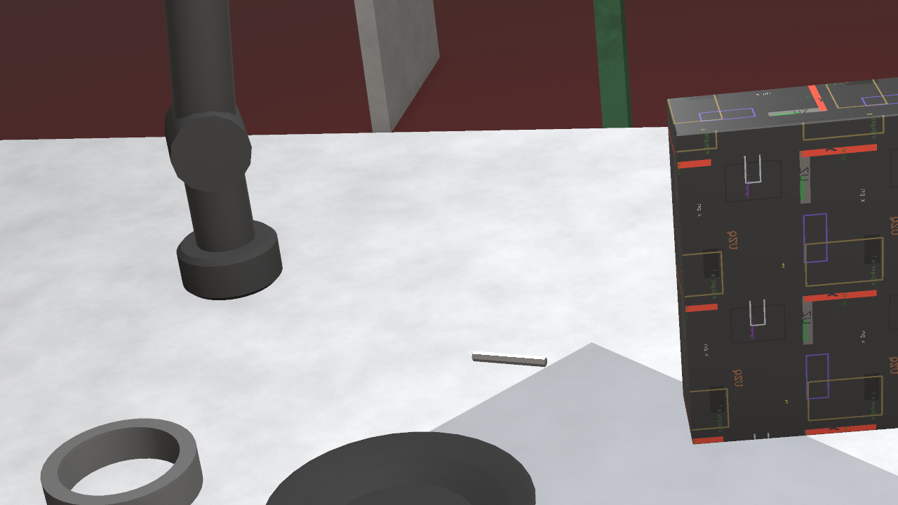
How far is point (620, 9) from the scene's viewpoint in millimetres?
2622

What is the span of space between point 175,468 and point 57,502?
7.2 centimetres

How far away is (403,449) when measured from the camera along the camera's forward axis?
1.006 metres

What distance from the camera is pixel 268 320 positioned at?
1217 mm

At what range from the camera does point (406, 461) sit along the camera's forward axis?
3.282 feet

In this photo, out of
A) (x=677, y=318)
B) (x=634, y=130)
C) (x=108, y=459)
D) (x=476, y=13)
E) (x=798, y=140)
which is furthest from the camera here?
(x=476, y=13)

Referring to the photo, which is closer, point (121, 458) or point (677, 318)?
point (121, 458)

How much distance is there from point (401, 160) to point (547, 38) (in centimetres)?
271.4

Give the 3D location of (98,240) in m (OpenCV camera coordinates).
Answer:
(-0.295, -0.010, 1.383)

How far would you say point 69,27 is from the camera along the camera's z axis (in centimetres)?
467.9

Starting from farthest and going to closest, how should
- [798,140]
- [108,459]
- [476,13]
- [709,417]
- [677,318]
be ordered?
[476,13]
[677,318]
[108,459]
[709,417]
[798,140]

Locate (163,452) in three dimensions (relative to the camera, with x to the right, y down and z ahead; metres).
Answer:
(-0.183, 0.128, 1.054)

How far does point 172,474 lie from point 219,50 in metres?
0.341

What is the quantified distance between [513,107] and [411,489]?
2.784 m

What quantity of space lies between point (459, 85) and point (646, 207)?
8.526 ft

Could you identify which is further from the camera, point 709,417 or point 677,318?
point 677,318

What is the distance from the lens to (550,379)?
1090 millimetres

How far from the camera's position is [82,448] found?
1044 millimetres

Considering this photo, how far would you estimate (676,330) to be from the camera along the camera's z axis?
1.136 m

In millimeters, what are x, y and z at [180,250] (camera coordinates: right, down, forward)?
(-206, -1, 1263)

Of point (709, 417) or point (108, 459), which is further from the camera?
point (108, 459)

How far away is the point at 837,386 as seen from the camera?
3.217 feet

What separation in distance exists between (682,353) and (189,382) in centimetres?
35.1
